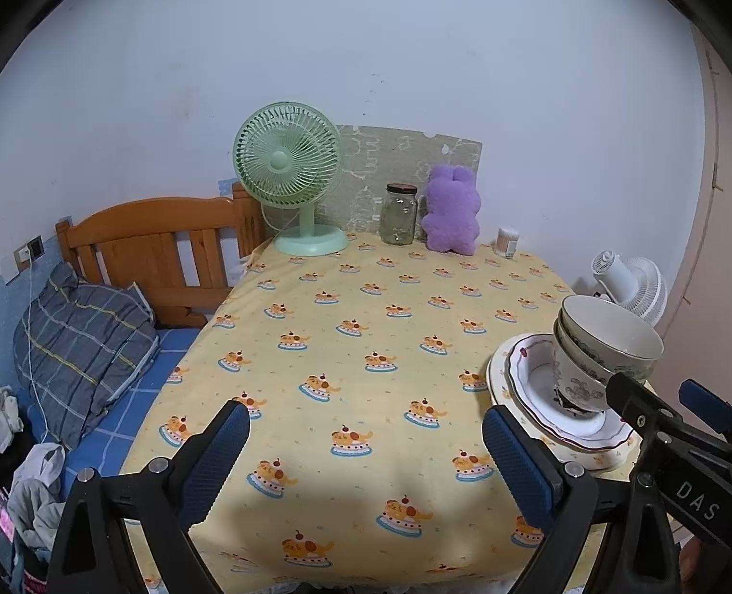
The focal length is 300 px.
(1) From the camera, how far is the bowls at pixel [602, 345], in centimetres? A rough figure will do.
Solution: about 18 centimetres
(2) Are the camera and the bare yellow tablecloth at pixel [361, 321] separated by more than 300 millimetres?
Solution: yes
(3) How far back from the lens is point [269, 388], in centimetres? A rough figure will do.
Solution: about 30 centimetres
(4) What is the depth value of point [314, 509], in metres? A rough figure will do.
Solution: about 0.19 metres
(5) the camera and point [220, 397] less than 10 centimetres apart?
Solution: no
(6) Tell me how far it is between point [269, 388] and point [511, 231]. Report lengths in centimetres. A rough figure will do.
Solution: about 65 centimetres
